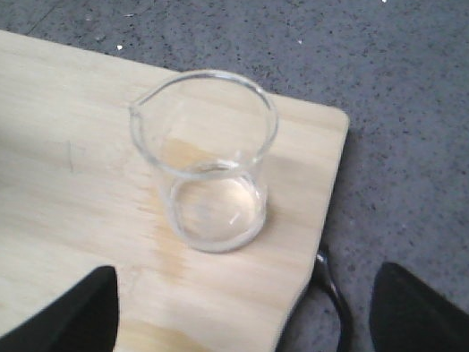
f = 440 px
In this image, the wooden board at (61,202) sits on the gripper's left.
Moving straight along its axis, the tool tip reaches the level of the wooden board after 81 mm.
